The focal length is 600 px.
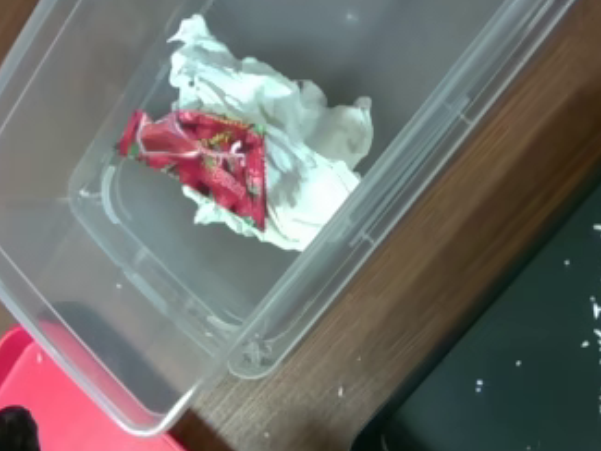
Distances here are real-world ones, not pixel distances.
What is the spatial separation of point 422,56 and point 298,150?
89 millimetres

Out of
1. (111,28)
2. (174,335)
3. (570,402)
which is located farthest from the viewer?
(174,335)

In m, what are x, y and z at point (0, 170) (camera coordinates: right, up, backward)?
(-0.167, 0.031, -0.341)

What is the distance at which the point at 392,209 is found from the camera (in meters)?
0.336

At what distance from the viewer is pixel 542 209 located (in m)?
0.310

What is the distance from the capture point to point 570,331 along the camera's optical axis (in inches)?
12.00

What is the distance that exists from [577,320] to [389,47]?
0.179 metres

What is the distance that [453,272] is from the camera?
32.8 centimetres

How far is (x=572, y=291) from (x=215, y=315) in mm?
208

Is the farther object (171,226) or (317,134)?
(171,226)

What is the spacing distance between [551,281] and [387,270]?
88 mm

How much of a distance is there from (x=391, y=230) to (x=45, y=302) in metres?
0.188

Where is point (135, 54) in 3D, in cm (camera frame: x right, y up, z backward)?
(-10.2, 10.7, -37.7)

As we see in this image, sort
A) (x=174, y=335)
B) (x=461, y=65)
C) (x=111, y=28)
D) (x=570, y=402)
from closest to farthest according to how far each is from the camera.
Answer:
1. (x=461, y=65)
2. (x=570, y=402)
3. (x=111, y=28)
4. (x=174, y=335)

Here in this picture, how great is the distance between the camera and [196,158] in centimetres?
34.4

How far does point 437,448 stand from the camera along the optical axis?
0.332m

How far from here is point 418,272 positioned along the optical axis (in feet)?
1.097

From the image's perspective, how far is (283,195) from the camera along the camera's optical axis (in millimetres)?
316

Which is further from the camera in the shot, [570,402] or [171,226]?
[171,226]

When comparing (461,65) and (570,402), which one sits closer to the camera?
(461,65)

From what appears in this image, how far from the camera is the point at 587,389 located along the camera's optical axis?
11.92 inches

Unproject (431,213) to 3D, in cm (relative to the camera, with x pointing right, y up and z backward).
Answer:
(7.3, 0.7, -33.1)

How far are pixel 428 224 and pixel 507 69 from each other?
3.66 inches
